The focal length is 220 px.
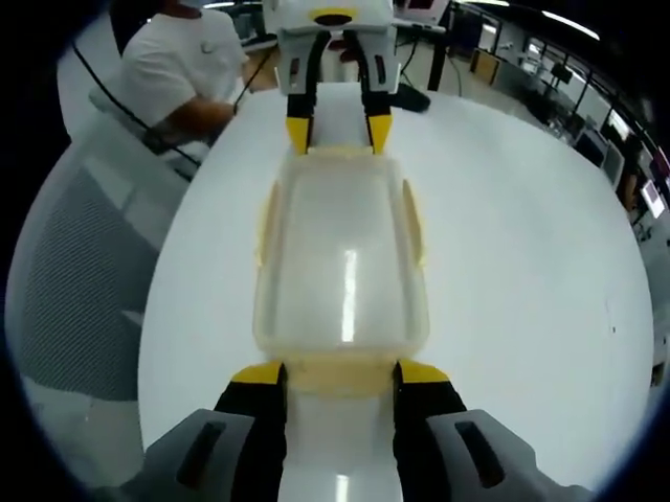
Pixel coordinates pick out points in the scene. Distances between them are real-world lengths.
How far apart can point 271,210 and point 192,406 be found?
17.2 centimetres

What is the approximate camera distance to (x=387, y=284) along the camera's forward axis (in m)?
0.140

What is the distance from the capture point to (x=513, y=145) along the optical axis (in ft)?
0.835

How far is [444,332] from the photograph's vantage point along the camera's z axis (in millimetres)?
138

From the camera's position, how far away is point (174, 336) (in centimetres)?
13.7

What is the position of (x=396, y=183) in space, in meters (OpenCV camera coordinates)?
(0.052, -0.066, 0.185)

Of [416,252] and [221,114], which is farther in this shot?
[221,114]

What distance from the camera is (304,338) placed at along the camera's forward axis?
12.5 centimetres

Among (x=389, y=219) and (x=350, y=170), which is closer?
(x=389, y=219)

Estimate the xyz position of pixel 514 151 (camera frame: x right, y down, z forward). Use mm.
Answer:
(291, -175, 247)

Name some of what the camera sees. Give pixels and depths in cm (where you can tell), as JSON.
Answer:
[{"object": "container", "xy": [339, 263], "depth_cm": 14.8}, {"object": "white shirt", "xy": [184, 69]}]

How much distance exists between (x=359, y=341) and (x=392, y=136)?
0.235m

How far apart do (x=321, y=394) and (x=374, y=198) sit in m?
0.150

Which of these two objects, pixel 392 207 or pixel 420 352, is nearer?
pixel 420 352

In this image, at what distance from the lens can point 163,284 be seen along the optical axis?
0.157m

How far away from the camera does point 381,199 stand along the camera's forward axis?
17.5 centimetres

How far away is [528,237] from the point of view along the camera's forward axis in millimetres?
171

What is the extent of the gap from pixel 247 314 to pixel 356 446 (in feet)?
0.395
